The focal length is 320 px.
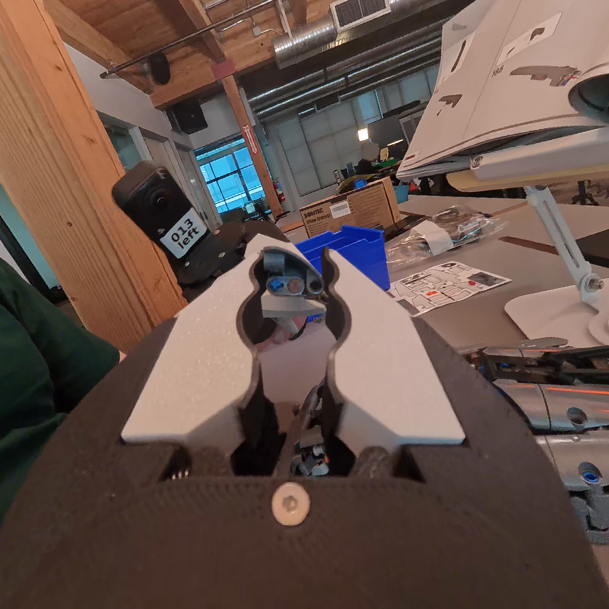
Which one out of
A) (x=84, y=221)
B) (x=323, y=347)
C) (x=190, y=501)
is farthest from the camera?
(x=84, y=221)

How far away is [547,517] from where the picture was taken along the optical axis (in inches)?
2.19

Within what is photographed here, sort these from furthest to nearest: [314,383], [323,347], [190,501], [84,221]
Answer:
1. [84,221]
2. [323,347]
3. [314,383]
4. [190,501]

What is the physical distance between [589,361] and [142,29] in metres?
5.29

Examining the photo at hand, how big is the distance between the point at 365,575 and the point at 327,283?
94 mm

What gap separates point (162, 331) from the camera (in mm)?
87

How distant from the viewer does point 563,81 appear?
225 millimetres

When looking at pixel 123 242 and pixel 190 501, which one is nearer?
pixel 190 501

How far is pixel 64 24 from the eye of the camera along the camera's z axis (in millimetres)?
2817

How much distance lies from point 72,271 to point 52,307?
0.33 metres

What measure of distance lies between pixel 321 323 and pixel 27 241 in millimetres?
2334

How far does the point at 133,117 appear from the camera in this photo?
12.548ft

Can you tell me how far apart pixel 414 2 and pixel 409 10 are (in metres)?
0.11

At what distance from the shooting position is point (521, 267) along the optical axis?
468mm

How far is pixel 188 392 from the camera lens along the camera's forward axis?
0.07 m

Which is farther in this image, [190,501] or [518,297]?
[518,297]

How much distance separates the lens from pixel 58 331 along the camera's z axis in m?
0.39

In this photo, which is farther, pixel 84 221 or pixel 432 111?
pixel 84 221

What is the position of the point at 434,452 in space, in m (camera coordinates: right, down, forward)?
(0.024, 0.028, 0.064)

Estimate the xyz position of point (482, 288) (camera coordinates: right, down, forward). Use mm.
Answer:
(244, -24, 449)

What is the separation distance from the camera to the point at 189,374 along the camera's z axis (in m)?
0.08

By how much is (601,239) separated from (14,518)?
2.086 ft

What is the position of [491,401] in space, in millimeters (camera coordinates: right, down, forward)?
(41, 21, 73)
